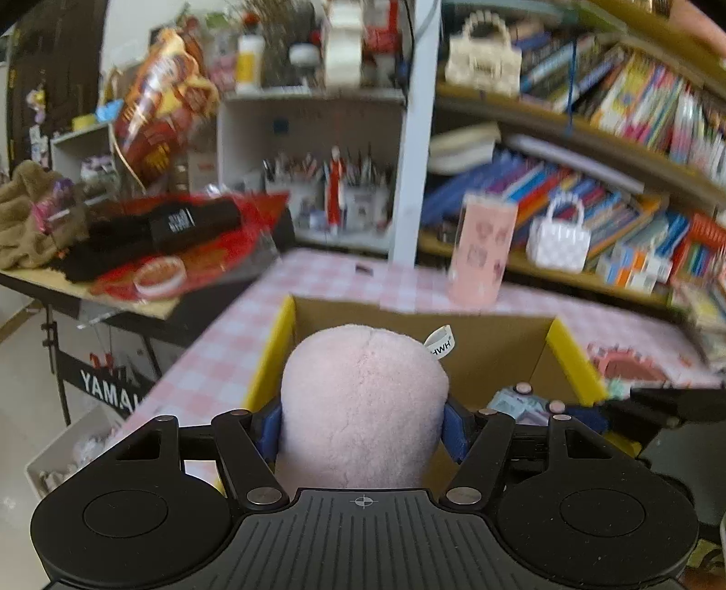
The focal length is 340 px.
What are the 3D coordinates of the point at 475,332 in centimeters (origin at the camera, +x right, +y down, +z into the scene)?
(9.8, 3.2, 28.7)

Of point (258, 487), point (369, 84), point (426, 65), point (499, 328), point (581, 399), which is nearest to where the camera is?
point (258, 487)

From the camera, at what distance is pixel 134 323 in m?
0.409

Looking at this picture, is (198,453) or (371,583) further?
(198,453)

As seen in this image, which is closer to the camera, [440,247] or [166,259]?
[166,259]

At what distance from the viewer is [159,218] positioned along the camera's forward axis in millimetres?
491

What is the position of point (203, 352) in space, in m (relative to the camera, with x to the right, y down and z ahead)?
(-0.185, 0.065, 0.361)

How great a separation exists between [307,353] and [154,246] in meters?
0.473

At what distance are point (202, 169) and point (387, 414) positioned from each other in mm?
773

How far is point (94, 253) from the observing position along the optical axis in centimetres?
46.1

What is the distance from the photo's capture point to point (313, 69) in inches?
22.46

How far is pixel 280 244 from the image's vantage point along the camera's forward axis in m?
0.585

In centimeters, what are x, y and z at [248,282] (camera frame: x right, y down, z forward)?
(-16.5, -1.9, 47.5)

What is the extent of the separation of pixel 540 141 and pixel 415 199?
256 mm

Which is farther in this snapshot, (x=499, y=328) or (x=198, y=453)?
(x=499, y=328)

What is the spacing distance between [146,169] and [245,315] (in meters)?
0.398

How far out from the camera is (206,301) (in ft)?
1.402

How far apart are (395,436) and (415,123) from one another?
499 mm

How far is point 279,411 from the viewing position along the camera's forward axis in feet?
0.368

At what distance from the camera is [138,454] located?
6.9 centimetres

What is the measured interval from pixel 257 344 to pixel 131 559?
0.362 metres

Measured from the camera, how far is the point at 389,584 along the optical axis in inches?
1.45

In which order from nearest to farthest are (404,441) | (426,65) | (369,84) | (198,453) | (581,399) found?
(198,453) < (404,441) < (581,399) < (426,65) < (369,84)
